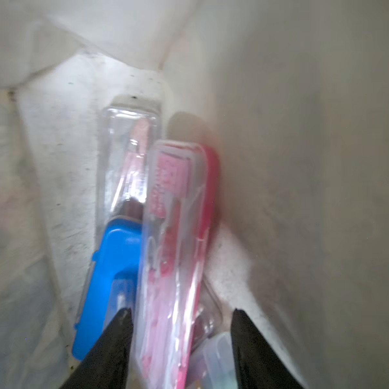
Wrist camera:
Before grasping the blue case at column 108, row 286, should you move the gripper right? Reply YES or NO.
NO.

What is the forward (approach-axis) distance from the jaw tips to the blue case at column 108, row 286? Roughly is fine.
~0.06 m.

